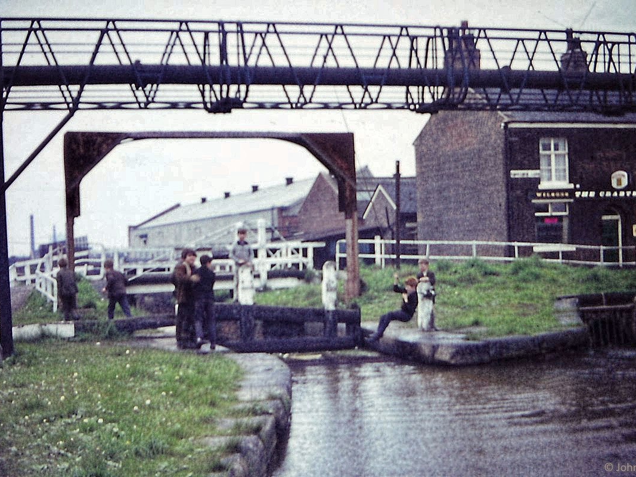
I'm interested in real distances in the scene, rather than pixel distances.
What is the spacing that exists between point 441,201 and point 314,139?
57.0ft

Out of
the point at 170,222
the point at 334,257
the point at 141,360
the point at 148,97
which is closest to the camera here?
the point at 141,360

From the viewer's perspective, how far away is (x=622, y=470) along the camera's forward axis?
659 cm

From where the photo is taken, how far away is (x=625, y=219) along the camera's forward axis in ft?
99.1

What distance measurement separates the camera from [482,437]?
8024 millimetres

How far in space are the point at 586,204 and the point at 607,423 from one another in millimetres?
22909

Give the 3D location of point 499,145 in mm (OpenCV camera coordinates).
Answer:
(7112, -3626, 30423)

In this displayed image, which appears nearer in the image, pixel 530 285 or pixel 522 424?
pixel 522 424

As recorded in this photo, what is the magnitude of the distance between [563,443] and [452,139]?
27.3 meters

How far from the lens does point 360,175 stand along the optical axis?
55675mm

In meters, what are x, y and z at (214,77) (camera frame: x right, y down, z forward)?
(-1.92, -3.00, 14.50)

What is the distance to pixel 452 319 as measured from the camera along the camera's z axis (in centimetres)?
1708

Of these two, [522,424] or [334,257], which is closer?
[522,424]

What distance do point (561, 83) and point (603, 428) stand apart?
372 inches

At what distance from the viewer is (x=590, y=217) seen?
29.9 meters

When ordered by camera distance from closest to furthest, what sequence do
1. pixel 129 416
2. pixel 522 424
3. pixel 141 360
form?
pixel 129 416 < pixel 522 424 < pixel 141 360

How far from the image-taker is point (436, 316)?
1786 cm

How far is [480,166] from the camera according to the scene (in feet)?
104

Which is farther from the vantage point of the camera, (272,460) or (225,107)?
(225,107)

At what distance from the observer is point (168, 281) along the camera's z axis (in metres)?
22.7

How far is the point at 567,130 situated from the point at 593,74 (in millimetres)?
15158

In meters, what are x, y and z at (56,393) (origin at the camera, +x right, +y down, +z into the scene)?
(-2.73, 1.62, 8.14)

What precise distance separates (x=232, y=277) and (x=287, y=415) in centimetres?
1414
